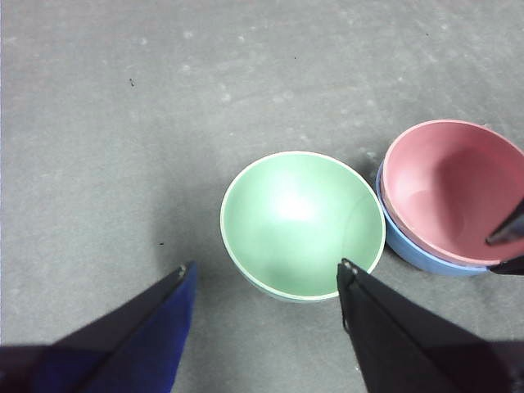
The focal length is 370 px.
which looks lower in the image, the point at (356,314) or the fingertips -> the point at (356,314)
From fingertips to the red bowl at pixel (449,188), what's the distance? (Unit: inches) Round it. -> 14
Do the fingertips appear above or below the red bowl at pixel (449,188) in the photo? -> below
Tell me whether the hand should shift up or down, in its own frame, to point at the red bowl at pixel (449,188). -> down
